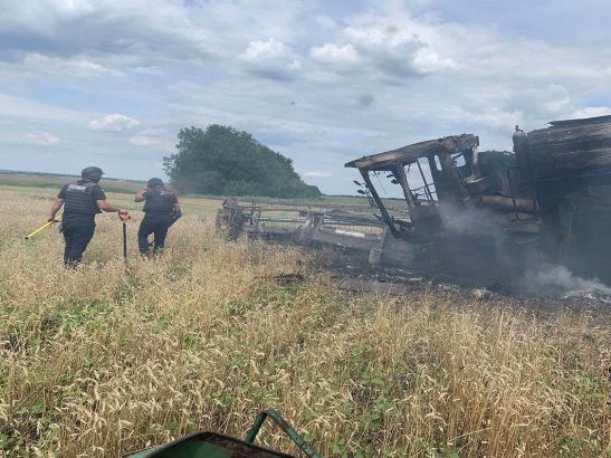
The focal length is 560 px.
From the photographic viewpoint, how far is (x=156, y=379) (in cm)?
363

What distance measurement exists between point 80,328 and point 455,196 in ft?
25.7

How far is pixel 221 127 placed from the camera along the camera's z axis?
6518 centimetres

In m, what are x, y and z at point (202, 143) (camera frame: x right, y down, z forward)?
(-11.19, -9.32, 60.81)

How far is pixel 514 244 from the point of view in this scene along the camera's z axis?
10.6 meters

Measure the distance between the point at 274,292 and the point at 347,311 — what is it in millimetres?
1386

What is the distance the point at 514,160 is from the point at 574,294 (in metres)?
2.95

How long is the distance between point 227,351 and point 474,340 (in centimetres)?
215

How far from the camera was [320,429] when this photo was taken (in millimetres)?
3444

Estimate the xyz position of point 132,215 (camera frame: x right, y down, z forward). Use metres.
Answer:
(-8.28, -0.67, 26.76)

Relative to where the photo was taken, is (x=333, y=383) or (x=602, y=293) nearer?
(x=333, y=383)

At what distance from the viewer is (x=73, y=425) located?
10.7ft

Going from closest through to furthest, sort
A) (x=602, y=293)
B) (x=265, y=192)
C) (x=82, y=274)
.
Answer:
(x=82, y=274)
(x=602, y=293)
(x=265, y=192)

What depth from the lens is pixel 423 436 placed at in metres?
3.56

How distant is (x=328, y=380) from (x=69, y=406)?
177 centimetres

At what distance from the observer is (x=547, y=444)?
3.46 meters

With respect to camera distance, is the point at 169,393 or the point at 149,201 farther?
the point at 149,201

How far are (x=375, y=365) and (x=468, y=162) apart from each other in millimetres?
7357

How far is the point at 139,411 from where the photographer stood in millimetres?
3458

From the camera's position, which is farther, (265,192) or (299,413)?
(265,192)

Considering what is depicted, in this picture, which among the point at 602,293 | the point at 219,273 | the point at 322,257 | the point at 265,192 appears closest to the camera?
the point at 219,273

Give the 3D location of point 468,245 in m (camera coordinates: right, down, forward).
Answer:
(3.28, 0.33, 11.08)

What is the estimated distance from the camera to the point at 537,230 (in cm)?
1012
